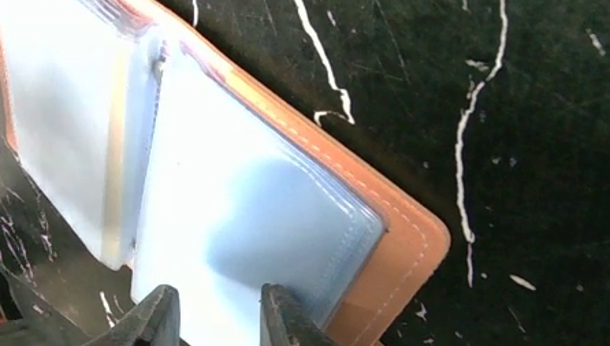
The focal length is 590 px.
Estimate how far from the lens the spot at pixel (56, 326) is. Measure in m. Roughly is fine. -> Roughly 0.32 meters from the viewpoint.
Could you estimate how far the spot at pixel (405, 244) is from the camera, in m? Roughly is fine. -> Estimated at 0.12 meters.
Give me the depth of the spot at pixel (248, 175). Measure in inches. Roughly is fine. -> 5 inches, roughly.
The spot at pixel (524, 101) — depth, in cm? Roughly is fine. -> It's 10 centimeters away.
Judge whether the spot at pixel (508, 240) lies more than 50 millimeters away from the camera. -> yes
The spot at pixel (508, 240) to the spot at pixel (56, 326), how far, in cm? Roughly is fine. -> Roughly 29 centimeters.
